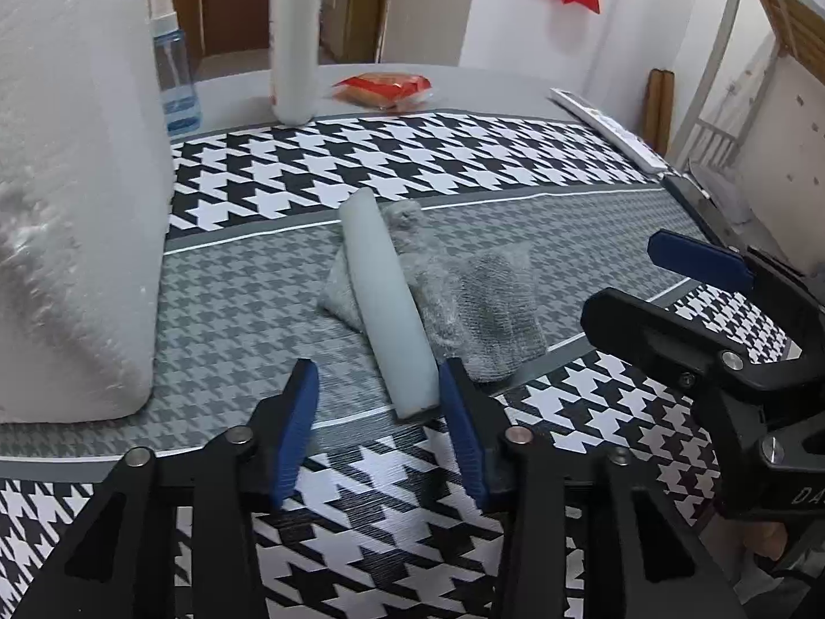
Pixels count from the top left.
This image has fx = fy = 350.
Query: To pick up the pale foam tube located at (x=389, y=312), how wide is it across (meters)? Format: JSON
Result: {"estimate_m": 0.02}
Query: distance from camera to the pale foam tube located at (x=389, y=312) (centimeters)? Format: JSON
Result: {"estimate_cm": 13}
